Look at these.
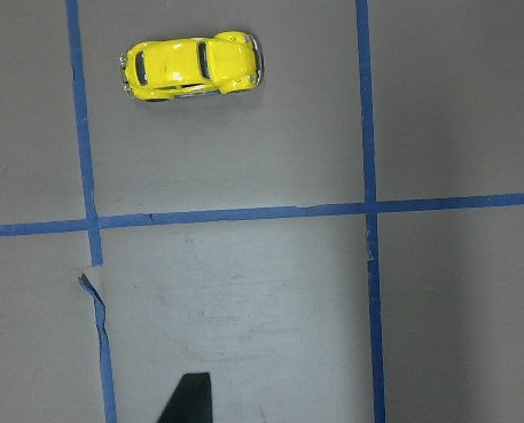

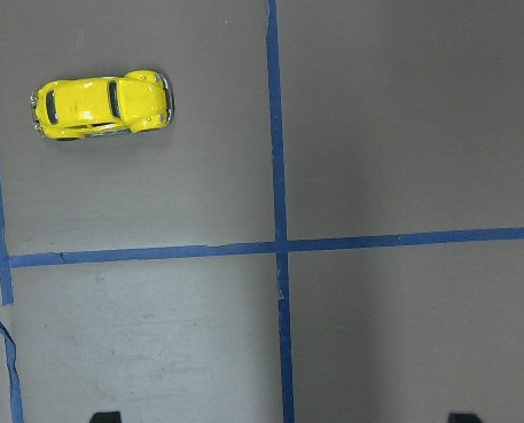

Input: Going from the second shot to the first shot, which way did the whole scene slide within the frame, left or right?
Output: Right
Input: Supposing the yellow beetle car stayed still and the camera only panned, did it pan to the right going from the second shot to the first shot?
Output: No
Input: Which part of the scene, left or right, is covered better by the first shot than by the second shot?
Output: Left
